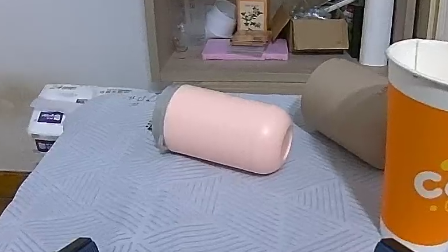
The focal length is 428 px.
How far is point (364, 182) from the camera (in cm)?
31.9
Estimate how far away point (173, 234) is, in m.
0.27
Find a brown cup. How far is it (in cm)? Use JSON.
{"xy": [347, 109], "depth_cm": 34.5}
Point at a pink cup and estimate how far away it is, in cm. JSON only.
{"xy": [224, 131], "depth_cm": 32.6}
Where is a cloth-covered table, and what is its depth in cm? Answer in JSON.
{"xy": [198, 224], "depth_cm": 28.0}
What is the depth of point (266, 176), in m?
0.33
